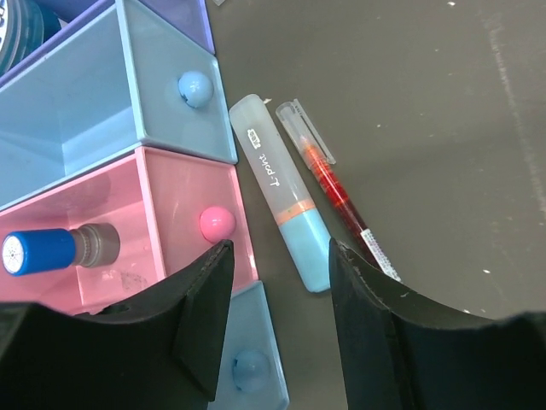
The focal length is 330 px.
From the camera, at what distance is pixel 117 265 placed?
24.6cm

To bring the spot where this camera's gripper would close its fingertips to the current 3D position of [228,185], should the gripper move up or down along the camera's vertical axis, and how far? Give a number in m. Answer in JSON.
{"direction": "up", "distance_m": 0.030}

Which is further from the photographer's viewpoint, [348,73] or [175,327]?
[348,73]

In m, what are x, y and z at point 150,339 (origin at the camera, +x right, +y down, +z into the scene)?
(-0.023, 0.024, 0.060)

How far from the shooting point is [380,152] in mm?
171

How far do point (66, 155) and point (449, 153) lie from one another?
0.286m

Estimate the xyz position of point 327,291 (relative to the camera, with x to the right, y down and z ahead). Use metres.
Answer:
(0.027, 0.047, 0.181)

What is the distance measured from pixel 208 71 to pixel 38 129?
0.155m

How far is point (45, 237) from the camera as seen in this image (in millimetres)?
203

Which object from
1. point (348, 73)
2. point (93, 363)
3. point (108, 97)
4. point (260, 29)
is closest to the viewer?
point (93, 363)

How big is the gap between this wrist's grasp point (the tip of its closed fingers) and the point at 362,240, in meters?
0.046

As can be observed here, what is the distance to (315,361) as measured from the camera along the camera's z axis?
0.182 m

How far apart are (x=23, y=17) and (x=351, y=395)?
10.24 inches

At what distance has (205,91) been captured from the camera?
0.172 meters

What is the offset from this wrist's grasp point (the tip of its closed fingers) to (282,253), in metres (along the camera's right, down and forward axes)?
(0.002, 0.008, 0.042)

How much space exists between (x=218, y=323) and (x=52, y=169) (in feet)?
0.751

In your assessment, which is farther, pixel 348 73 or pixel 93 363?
pixel 348 73

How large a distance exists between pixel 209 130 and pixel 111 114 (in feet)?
0.389

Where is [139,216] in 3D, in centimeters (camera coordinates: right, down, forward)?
(-9.8, 0.8, 23.5)

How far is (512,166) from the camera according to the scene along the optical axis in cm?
14.6

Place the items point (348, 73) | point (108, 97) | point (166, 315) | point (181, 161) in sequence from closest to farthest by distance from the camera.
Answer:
point (166, 315) < point (181, 161) < point (348, 73) < point (108, 97)

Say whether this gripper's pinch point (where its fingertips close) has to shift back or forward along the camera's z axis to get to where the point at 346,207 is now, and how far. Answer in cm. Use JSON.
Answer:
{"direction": "forward", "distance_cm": 2.3}

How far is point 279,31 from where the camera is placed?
197 mm

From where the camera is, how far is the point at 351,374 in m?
0.103

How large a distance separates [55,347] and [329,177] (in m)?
0.150

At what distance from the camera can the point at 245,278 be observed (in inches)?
7.29

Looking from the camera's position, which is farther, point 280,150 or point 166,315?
point 280,150
